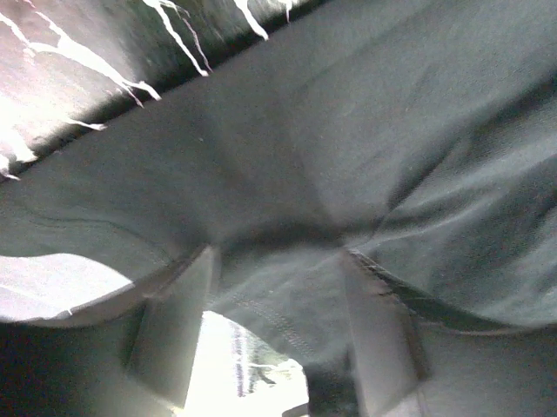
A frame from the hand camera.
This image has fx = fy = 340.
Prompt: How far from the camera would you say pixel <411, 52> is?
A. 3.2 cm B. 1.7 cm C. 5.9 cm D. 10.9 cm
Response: D. 10.9 cm

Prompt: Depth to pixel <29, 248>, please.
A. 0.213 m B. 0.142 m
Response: B. 0.142 m

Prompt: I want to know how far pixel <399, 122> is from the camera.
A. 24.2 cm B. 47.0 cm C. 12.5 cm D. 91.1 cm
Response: C. 12.5 cm

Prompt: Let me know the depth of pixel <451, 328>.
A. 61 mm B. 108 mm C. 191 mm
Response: A. 61 mm

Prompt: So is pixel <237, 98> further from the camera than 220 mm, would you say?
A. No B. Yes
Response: A. No

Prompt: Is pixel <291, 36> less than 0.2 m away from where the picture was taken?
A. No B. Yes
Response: B. Yes

